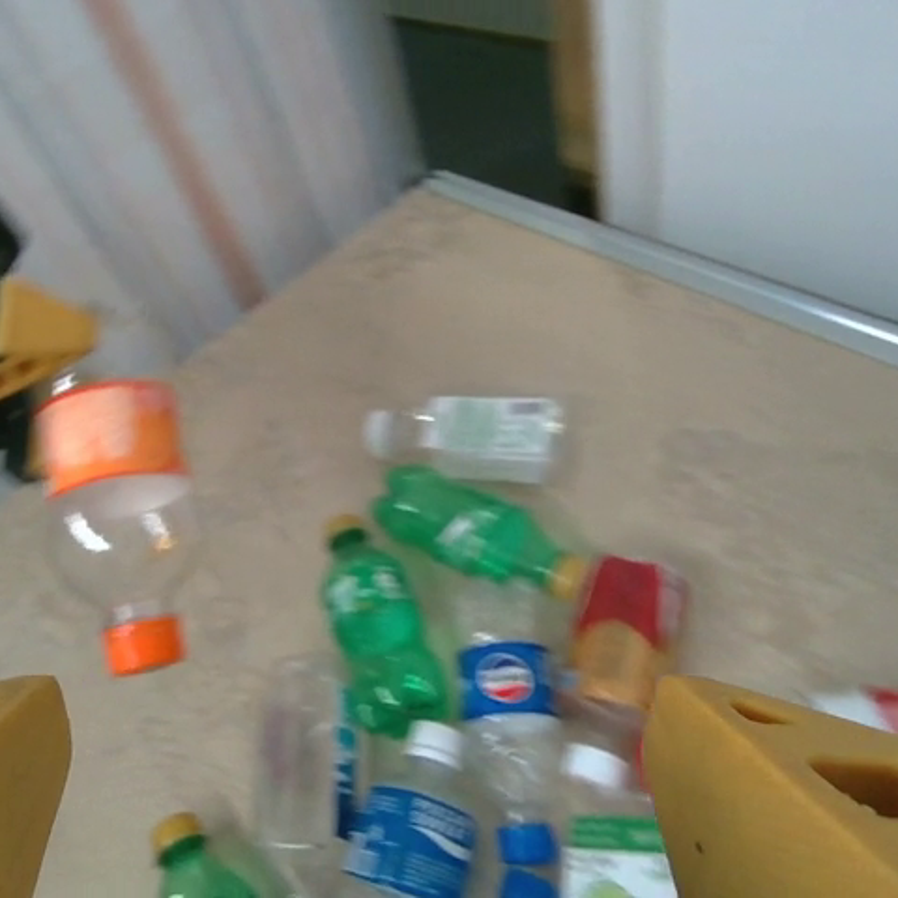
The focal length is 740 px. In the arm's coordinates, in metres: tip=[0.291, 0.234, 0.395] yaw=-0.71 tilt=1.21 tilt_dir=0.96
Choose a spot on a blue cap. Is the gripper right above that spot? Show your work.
Blue cap: at (524, 842)
Spot straight below the gripper: below the image
Error right in the image ~ -0.003 m
Error up in the image ~ 0.065 m
Image right, in the arm's axes = (cos(yaw), sin(yaw)) = (cos(-0.71), sin(-0.71)) = (0.758, -0.652)
Image up, in the arm's axes = (-sin(yaw), cos(yaw)) = (0.652, 0.758)
Move = error right * image right + error up * image up = -0.003 * (0.758, -0.652) + 0.065 * (0.652, 0.758) = (0.040, 0.051) m
Target = tip + move = (0.291, 0.234) + (0.040, 0.051) = (0.331, 0.285) m
Distance to move = sqrt(0.040**2 + 0.051**2) = 0.065 m
Lined up (within 0.02 m)? 0.065 >= 0.02, so no
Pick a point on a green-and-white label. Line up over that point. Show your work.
Green-and-white label: at (614, 859)
Spot straight below the gripper: below the image
Error right in the image ~ 0.041 m
Error up in the image ~ 0.049 m
Image right, in the arm's axes = (cos(yaw), sin(yaw)) = (cos(-0.71), sin(-0.71)) = (0.758, -0.652)
Image up, in the arm's axes = (-sin(yaw), cos(yaw)) = (0.652, 0.758)
Move = error right * image right + error up * image up = 0.041 * (0.758, -0.652) + 0.049 * (0.652, 0.758) = (0.063, 0.010) m
Target = tip + move = (0.291, 0.234) + (0.063, 0.010) = (0.354, 0.244) m
Distance to move = sqrt(0.063**2 + 0.010**2) = 0.064 m
Lined up already (within 0.02 m)? 0.064 >= 0.02, so no
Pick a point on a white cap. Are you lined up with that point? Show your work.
White cap: at (433, 739)
Spot straight below the gripper: below the image
Error right in the image ~ -0.046 m
Error up in the image ~ 0.118 m
Image right, in the arm's axes = (cos(yaw), sin(yaw)) = (cos(-0.71), sin(-0.71)) = (0.758, -0.652)
Image up, in the arm's axes = (-sin(yaw), cos(yaw)) = (0.652, 0.758)
Move = error right * image right + error up * image up = -0.046 * (0.758, -0.652) + 0.118 * (0.652, 0.758) = (0.042, 0.119) m
Target = tip + move = (0.291, 0.234) + (0.042, 0.119) = (0.333, 0.353) m
Distance to move = sqrt(0.042**2 + 0.119**2) = 0.126 m
Lined up (within 0.02 m)? 0.126 >= 0.02, so no
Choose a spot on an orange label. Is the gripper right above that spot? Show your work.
Orange label: at (113, 429)
Spot straight below the gripper: below the image
Error right in the image ~ -0.123 m
Error up in the image ~ 0.160 m
Image right, in the arm's axes = (cos(yaw), sin(yaw)) = (cos(-0.71), sin(-0.71)) = (0.758, -0.652)
Image up, in the arm's axes = (-sin(yaw), cos(yaw)) = (0.652, 0.758)
Move = error right * image right + error up * image up = -0.123 * (0.758, -0.652) + 0.160 * (0.652, 0.758) = (0.011, 0.201) m
Target = tip + move = (0.291, 0.234) + (0.011, 0.201) = (0.302, 0.435) m
Distance to move = sqrt(0.011**2 + 0.201**2) = 0.201 m
Lined up (within 0.02 m)? 0.201 >= 0.02, so no
